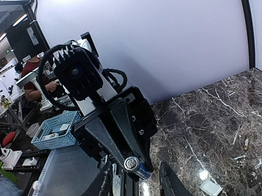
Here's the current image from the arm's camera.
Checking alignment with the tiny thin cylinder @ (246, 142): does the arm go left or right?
right
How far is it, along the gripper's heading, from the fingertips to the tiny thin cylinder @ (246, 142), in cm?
19.4 cm
